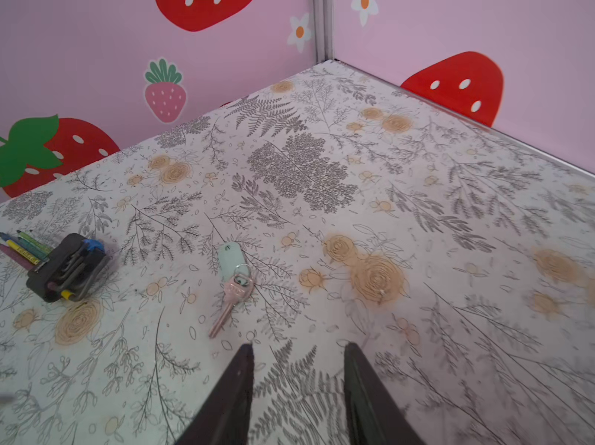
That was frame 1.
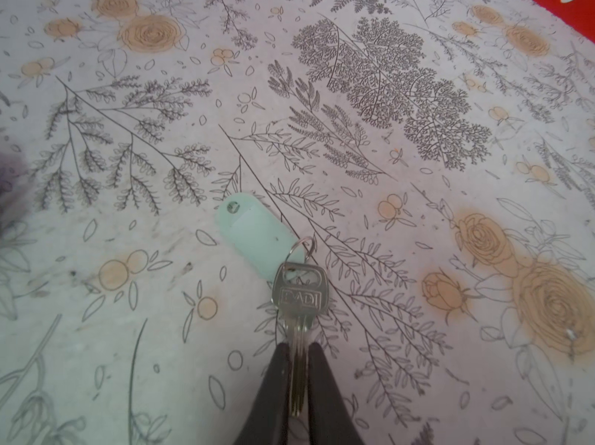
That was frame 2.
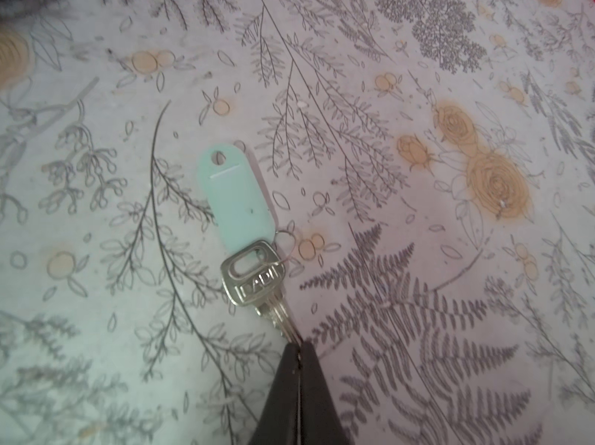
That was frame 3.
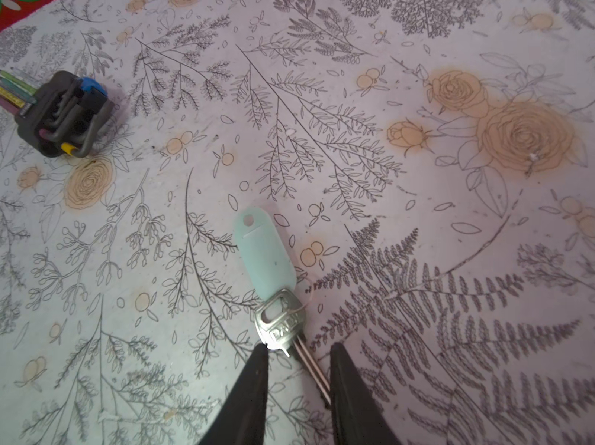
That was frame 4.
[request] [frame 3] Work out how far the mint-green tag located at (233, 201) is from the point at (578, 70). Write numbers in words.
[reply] eleven inches
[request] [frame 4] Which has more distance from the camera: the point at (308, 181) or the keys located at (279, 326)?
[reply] the point at (308, 181)
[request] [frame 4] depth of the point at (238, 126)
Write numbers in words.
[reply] six inches
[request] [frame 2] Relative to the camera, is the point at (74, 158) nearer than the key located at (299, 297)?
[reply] no
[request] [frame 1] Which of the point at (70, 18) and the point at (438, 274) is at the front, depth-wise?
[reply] the point at (438, 274)
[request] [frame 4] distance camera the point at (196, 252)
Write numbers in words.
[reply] six inches
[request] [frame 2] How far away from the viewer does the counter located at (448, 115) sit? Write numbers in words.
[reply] seven inches
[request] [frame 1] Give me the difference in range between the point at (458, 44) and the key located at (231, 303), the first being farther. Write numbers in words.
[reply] four inches
